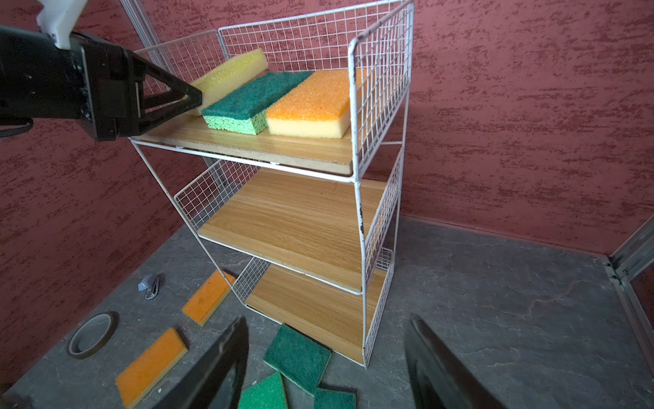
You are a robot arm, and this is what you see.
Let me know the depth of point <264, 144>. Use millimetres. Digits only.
200
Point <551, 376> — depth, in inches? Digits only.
14.7
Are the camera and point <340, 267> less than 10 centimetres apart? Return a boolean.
False
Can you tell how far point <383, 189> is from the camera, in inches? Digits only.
15.0
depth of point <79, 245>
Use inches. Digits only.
24.1
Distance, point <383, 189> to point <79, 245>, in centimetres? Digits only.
79.4
